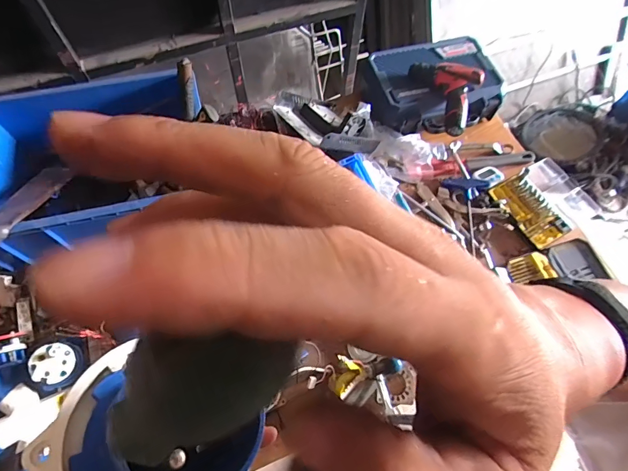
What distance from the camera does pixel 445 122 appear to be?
0.974 metres

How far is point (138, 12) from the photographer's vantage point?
2.862 ft

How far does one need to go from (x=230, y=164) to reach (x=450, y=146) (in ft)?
3.485

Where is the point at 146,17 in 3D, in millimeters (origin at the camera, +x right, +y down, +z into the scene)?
(-395, -514, 885)

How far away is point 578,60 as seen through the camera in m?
2.013

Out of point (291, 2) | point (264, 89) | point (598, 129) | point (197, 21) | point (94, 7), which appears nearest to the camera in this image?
point (94, 7)

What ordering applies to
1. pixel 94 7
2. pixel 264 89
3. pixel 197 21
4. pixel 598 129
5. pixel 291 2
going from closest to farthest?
1. pixel 94 7
2. pixel 197 21
3. pixel 291 2
4. pixel 264 89
5. pixel 598 129

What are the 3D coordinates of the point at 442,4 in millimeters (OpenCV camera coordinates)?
(553, -994, 1609)

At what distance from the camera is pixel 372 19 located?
2.013 metres

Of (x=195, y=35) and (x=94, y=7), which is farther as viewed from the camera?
(x=195, y=35)

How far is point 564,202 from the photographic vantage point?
103.1cm

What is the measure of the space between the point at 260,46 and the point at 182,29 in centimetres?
32.7

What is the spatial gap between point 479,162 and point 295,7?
2.145 feet

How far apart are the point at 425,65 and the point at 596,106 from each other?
5.933 feet

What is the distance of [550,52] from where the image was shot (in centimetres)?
190.9

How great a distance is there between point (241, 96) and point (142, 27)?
0.312 meters

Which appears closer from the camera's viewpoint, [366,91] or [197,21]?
[197,21]

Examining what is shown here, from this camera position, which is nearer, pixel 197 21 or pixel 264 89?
pixel 197 21

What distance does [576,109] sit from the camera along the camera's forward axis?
2.199 meters

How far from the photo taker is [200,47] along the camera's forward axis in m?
0.954

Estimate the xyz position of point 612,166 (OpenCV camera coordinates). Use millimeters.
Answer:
(1583, -368, 1987)

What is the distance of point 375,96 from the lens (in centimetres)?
104.7

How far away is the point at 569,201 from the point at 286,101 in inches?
31.93
